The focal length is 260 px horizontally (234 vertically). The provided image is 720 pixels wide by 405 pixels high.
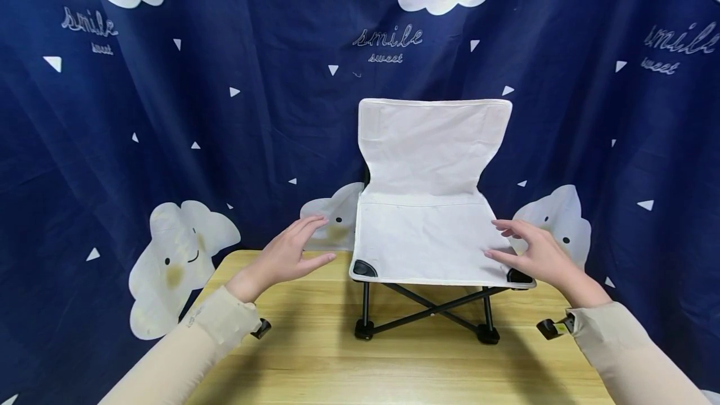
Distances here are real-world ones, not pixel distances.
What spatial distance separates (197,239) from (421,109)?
702 mm

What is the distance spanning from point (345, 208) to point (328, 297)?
0.279m

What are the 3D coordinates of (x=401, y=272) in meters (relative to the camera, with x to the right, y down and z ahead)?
(0.071, 0.144, 0.483)

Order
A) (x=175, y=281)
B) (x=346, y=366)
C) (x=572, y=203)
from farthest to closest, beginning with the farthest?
(x=572, y=203)
(x=175, y=281)
(x=346, y=366)

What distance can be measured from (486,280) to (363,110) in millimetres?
451

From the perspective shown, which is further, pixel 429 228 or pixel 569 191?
pixel 569 191

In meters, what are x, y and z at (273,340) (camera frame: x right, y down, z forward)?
(-0.202, 0.350, 0.599)

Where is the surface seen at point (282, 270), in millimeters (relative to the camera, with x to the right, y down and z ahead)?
(-132, 124, 431)

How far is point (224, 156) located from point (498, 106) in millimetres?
680

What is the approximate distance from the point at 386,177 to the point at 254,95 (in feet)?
1.252

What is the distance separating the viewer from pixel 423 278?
1.554ft

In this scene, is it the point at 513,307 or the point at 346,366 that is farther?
the point at 513,307

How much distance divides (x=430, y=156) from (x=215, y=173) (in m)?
0.584

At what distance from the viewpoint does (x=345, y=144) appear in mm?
688

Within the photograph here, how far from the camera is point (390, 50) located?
578 mm

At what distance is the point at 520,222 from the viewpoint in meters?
0.463

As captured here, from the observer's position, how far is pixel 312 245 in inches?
33.02

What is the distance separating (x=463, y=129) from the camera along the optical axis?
60.0 cm

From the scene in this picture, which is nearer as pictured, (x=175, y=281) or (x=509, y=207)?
(x=175, y=281)

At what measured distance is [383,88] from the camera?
0.607m

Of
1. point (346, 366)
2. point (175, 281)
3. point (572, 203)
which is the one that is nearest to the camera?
point (346, 366)

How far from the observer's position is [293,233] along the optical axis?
0.460 metres

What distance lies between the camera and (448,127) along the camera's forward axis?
0.602 meters
